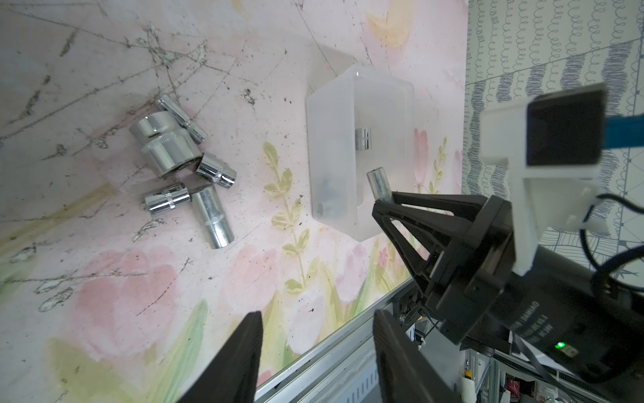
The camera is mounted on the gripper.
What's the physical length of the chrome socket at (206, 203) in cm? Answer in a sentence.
I'd put the chrome socket at (206, 203) at 4.6cm.
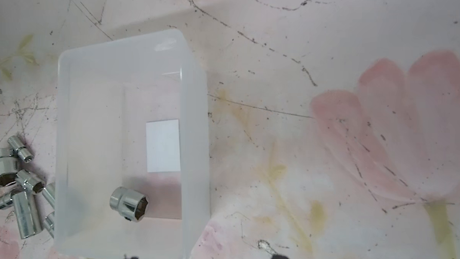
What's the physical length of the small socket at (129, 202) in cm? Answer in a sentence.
I'd put the small socket at (129, 202) at 3.5cm.
